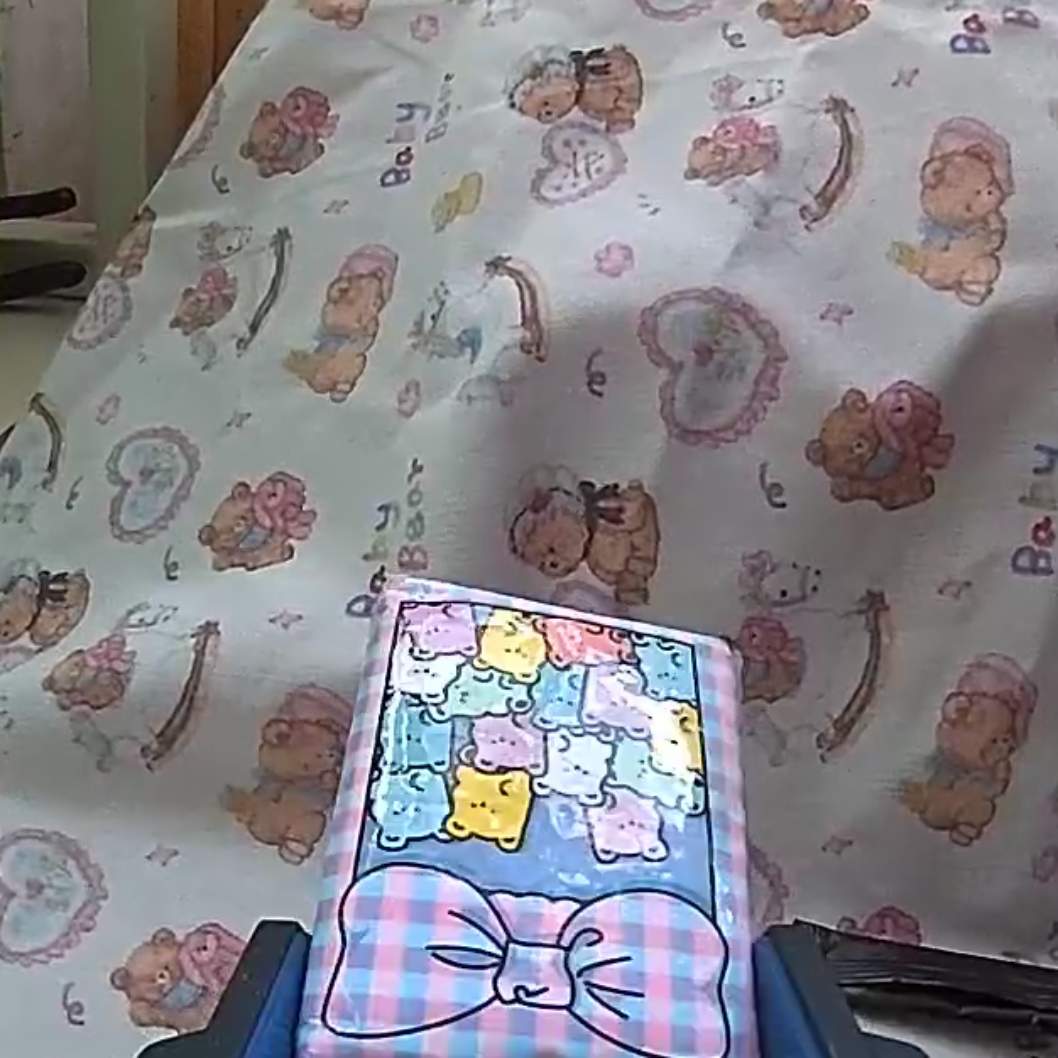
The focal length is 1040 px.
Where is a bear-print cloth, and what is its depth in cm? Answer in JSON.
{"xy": [869, 229], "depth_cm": 21.8}
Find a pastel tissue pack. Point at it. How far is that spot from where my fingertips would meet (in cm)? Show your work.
Where the fingertips would meet: at (519, 949), depth: about 13.1 cm
Pastel tissue pack: at (548, 854), depth: about 11.8 cm
Ahead = object depth - fingertip depth = 11.8 - 13.1 = -1.3 cm
Right of the fingertips: about 0.3 cm
Down from the fingertips: about -1.5 cm
Distance = sqrt(ahead^2 + right^2 + down^2) = sqrt((-1.3)^2 + 0.3^2 + (-1.5)^2) = 2.0 cm
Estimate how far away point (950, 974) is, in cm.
23.0
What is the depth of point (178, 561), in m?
0.269
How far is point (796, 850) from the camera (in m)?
0.252
